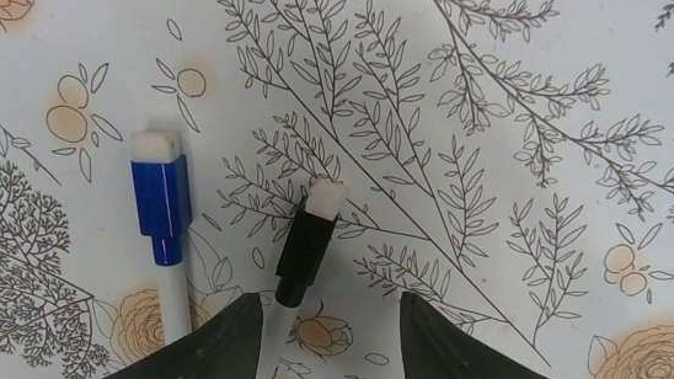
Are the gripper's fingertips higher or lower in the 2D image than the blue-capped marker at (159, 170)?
lower
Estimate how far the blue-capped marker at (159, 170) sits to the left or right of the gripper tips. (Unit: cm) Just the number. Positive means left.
4.8
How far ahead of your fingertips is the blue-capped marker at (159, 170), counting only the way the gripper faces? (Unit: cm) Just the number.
2.2
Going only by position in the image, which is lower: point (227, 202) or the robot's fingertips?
the robot's fingertips
